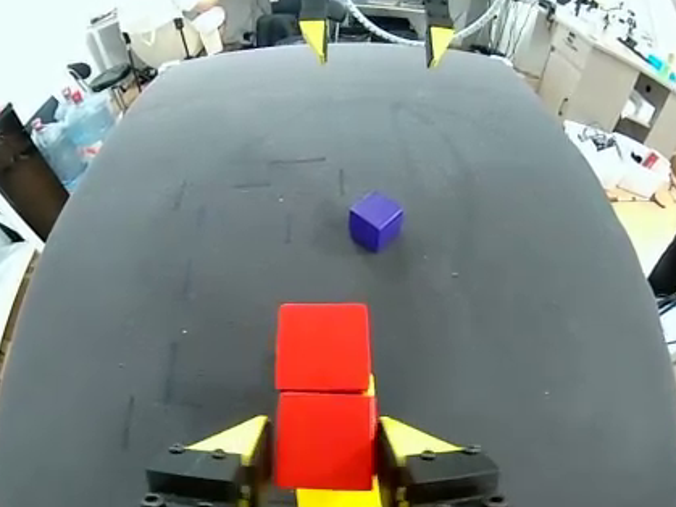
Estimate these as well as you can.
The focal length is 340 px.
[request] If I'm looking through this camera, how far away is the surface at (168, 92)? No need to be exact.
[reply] approx. 19 inches
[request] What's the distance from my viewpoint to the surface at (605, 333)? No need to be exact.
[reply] approx. 9 inches
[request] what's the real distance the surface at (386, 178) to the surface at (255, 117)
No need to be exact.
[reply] approx. 8 inches
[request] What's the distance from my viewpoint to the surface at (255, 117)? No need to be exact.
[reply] approx. 16 inches
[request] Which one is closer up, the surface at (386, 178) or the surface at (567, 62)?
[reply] the surface at (386, 178)
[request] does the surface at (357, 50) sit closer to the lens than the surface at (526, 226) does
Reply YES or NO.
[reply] NO
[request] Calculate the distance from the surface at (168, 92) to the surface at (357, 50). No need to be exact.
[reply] approx. 13 inches
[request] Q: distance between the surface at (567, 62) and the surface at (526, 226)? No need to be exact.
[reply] approx. 73 inches
